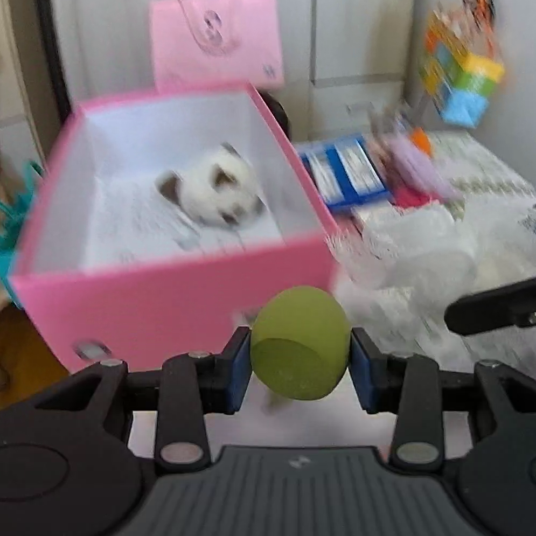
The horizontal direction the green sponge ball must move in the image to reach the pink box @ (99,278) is left.
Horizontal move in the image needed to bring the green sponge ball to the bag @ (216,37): left.
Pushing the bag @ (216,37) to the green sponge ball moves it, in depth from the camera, closer
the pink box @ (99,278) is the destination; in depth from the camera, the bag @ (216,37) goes closer
